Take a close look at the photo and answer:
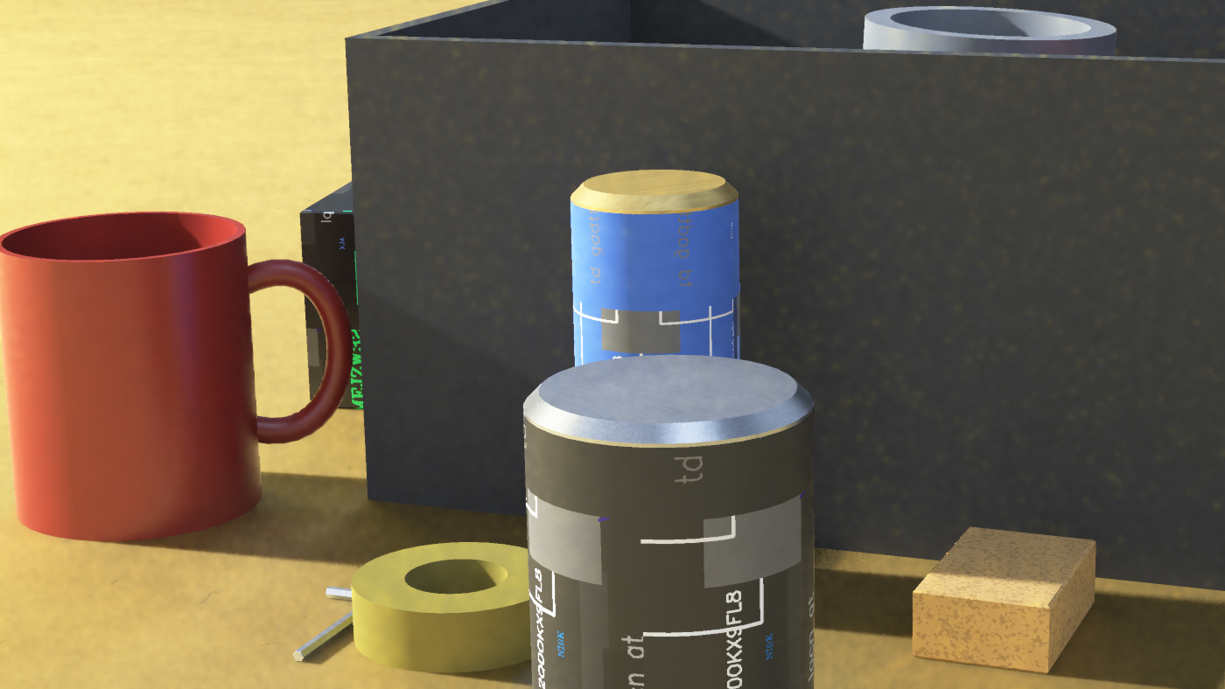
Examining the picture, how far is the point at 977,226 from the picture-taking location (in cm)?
78.1

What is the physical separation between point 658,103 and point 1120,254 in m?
0.161

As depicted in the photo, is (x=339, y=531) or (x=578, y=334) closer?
(x=578, y=334)

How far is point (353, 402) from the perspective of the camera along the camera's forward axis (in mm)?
1011

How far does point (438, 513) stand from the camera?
2.870 ft

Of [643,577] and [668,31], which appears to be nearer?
[643,577]

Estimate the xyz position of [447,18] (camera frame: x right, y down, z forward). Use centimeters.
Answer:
(-6.2, -12.2, 90.7)

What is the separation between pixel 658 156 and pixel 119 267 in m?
0.188

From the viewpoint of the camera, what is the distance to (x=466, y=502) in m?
0.877

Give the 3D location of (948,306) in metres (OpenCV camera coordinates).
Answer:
(0.109, -0.012, 0.791)

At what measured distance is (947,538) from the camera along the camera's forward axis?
81.1 centimetres

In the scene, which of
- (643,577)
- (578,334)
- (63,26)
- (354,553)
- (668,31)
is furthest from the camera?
(63,26)

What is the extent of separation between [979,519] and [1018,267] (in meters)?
0.087

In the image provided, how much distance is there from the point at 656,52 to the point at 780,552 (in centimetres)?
25.6

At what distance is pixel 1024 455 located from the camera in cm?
79.4

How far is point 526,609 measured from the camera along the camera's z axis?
0.731 metres

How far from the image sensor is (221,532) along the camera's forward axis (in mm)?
860
